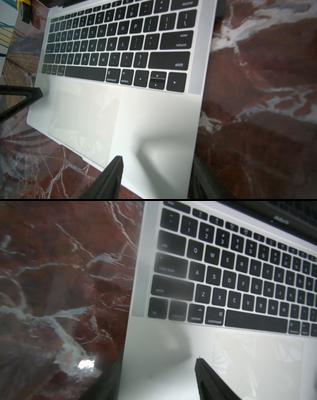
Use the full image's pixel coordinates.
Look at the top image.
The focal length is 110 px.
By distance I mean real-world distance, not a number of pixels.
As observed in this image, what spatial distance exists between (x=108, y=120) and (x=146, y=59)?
0.257 feet

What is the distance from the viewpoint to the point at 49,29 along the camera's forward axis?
22.1cm

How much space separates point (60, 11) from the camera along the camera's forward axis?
0.208 metres

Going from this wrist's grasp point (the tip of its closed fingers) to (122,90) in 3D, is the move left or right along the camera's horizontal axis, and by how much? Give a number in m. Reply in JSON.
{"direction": "left", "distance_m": 0.039}

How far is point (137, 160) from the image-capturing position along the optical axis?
0.111 meters

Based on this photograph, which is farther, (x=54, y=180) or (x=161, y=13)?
(x=54, y=180)

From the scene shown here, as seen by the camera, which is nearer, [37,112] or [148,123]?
[148,123]

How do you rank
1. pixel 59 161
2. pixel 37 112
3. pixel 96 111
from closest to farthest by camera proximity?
pixel 96 111
pixel 59 161
pixel 37 112

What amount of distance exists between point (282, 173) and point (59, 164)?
26.2 centimetres

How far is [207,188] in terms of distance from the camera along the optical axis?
65 millimetres

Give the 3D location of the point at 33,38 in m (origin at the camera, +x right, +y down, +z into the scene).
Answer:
(-0.292, -0.132, 0.265)

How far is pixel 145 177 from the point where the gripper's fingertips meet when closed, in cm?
2.4

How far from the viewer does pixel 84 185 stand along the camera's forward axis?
147 mm

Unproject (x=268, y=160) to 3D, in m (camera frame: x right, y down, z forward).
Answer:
(0.079, 0.041, 0.078)

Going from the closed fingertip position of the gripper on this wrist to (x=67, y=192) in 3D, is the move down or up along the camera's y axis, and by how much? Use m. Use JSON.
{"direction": "down", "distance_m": 0.075}

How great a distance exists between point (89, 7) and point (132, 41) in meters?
0.110

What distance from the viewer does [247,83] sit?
0.285ft

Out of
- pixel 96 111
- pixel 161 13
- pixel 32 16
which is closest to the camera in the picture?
pixel 161 13

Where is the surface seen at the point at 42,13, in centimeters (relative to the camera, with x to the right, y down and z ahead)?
(-26.7, -18.4, 26.0)

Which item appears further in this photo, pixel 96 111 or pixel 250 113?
pixel 96 111

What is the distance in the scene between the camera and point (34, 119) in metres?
0.210

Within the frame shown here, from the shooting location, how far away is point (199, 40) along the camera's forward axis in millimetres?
95

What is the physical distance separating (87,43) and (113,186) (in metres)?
0.173

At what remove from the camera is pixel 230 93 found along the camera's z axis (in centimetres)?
9.1

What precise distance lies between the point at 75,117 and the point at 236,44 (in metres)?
0.205

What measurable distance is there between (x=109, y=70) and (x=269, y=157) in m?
0.166

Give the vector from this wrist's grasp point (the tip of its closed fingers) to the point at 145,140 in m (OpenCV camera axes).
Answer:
(-0.011, -0.012, 0.014)
